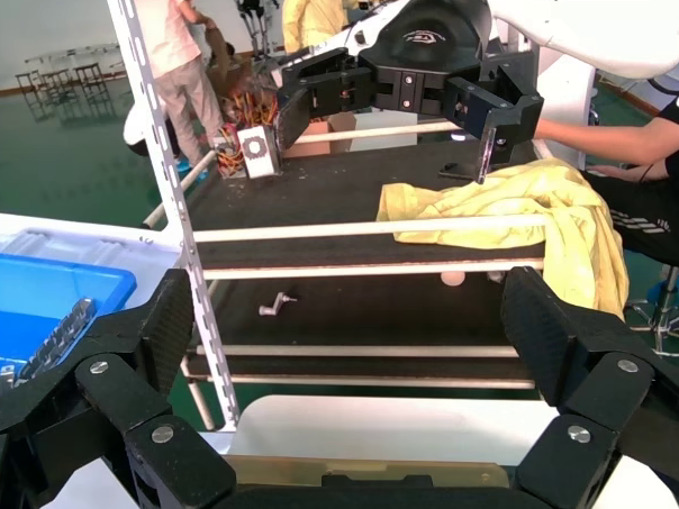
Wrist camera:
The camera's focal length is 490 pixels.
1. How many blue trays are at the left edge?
One blue tray.
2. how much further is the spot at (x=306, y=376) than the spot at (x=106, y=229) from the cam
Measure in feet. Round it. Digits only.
2
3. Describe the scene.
A black gripper faces a rack with dark shelves and pale rails, with yellow fabric draped over its right side. Another black robot gripper on a white arm hangs above the rack. People are partly visible in the background on a green floor, and a blue tray sits on the left.
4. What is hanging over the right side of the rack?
It is a piece of yellow fabric, possibly a garment.
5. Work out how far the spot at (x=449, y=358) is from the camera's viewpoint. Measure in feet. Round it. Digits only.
4
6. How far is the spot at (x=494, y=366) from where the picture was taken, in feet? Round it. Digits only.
4
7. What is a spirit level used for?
It is used to check whether a surface is perfectly horizontal or vertical.
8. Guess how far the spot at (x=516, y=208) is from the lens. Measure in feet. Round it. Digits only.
4
